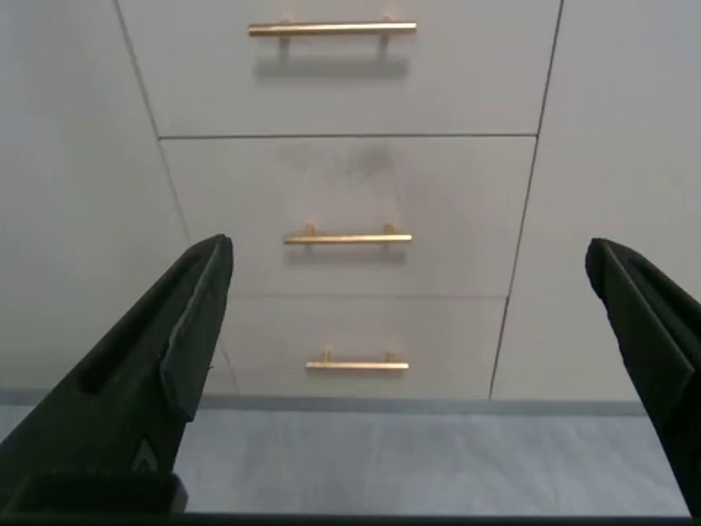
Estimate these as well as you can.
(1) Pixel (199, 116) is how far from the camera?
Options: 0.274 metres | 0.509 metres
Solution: 0.509 metres
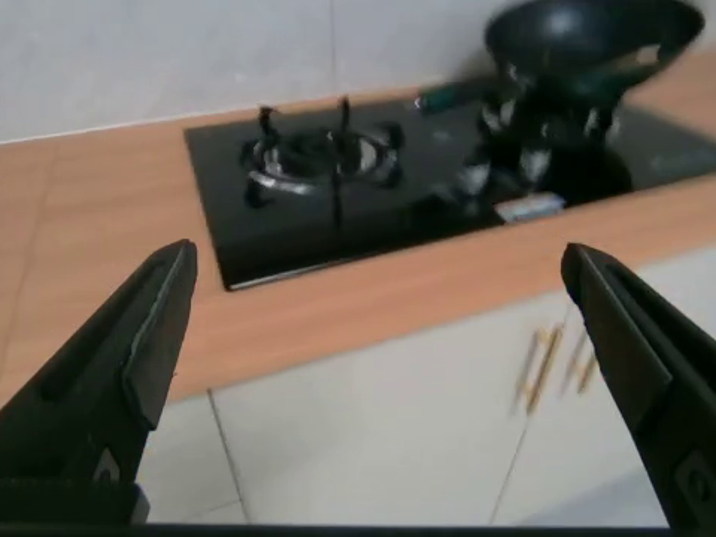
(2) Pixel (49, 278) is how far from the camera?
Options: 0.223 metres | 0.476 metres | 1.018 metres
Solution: 0.476 metres
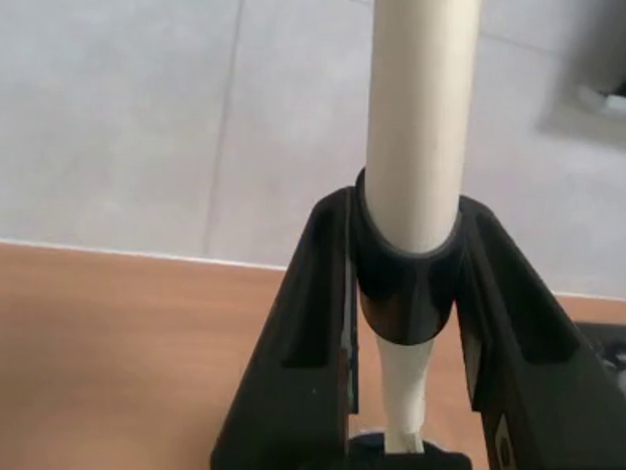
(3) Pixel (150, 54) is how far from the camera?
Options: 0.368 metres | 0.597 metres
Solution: 0.597 metres
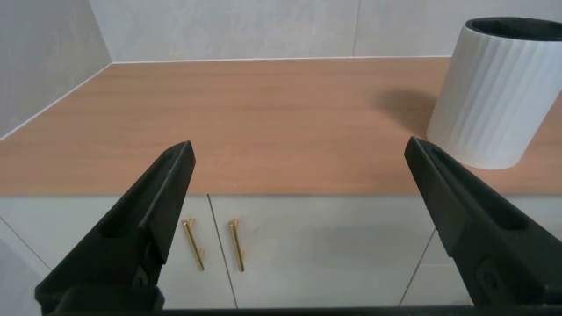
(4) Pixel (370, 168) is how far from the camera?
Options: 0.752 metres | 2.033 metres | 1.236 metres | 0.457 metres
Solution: 0.457 metres
